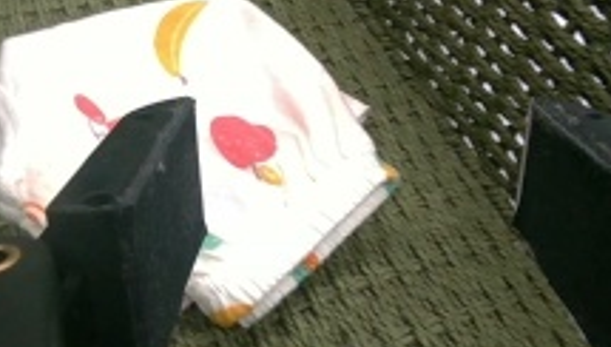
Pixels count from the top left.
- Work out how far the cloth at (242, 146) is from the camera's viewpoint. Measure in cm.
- About 24.5 centimeters
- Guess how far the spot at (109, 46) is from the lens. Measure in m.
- About 0.263 meters
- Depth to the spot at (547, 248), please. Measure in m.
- About 0.100 meters
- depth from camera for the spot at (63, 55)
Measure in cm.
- About 24.9 centimeters
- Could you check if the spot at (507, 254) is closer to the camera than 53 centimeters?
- Yes
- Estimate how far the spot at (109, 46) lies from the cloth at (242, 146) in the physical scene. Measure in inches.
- About 2.9 inches
